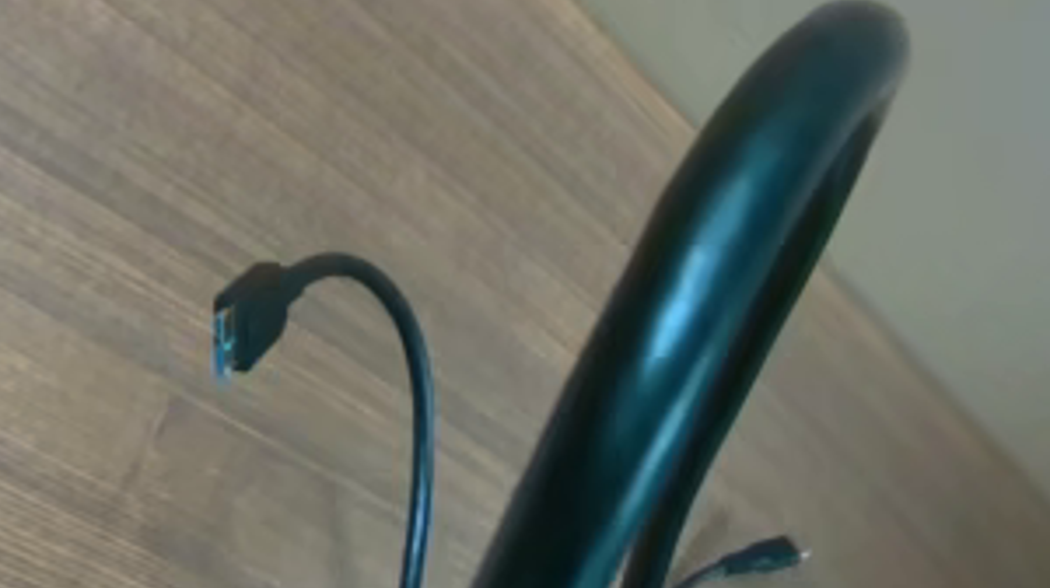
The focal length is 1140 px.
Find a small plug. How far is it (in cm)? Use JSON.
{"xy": [257, 299], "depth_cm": 40.1}
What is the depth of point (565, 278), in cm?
50.9
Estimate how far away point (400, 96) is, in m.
0.46
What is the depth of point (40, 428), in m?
0.35
